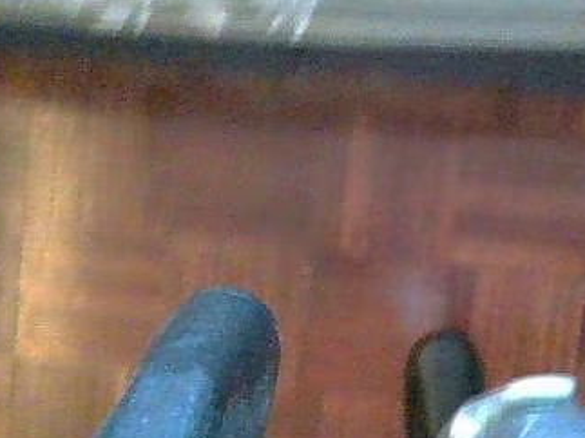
(1) How far does the camera sit from the brown parquet floor located at (38, 274) in inches? Digits only.
Solution: 26.3
(2) does the spot at pixel (377, 295) sit further than 10 inches away from the lens
True or false?
Solution: True
(3) Along the viewing direction, how far away is the spot at pixel (462, 165) in inches? Digits only.
Solution: 25.0
(4) How far is the spot at pixel (377, 295) away from the brown parquet floor located at (38, 274) in inches? Digits only.
Solution: 11.7
(5) Give an estimate of the distance between the spot at pixel (348, 140) and the spot at pixel (285, 151). (in inches) Digits only.
Solution: 2.2
(6) Can you estimate how far the spot at pixel (462, 165) is from the spot at pixel (547, 127) in inches? Digits only.
Solution: 3.3
